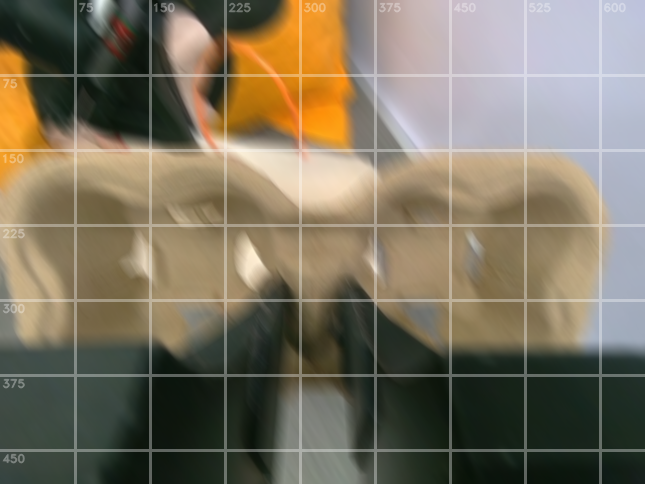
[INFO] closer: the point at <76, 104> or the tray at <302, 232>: tray at <302, 232>
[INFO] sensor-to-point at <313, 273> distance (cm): 13.2
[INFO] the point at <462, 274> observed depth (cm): 17.2
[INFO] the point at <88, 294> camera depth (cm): 14.9
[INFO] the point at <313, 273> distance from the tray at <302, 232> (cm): 1.4
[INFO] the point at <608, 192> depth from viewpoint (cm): 47.0
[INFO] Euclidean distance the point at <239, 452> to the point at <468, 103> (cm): 64.3
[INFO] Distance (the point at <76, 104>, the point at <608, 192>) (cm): 54.8
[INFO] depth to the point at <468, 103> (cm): 60.9
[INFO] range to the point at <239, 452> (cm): 6.6
